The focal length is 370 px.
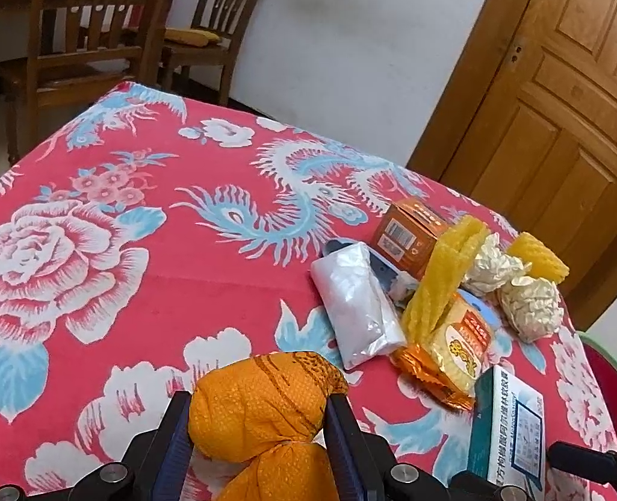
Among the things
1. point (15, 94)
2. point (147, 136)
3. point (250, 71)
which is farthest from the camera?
point (250, 71)

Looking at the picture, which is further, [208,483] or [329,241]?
[329,241]

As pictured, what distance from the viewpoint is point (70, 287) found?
0.534 feet

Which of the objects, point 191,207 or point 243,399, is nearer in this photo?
point 243,399

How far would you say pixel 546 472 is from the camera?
0.584 ft

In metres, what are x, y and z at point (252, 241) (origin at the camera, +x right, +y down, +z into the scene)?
(-0.037, -0.006, 0.244)

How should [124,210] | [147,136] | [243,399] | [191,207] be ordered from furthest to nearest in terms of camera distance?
[147,136]
[191,207]
[124,210]
[243,399]

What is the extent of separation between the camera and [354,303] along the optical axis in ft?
0.63

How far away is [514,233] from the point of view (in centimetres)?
48.7

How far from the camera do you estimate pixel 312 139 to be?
1.442 feet

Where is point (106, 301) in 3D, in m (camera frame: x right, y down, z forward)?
(-0.101, 0.023, 0.166)

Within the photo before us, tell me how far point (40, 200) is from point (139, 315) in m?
0.12

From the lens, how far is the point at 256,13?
1.58 meters

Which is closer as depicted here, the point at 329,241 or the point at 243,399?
the point at 243,399

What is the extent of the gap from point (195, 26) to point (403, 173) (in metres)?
1.73

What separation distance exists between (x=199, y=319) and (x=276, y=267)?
0.07 meters

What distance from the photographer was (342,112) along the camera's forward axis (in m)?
1.55

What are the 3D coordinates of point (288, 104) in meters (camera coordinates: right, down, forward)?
(-0.079, -0.704, 1.690)

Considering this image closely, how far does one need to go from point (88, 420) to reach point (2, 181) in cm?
20.4

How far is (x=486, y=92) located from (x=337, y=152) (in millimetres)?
1322

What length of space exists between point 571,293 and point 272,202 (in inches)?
61.91

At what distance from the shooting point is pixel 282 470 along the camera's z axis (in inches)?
3.76

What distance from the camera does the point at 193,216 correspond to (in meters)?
0.24
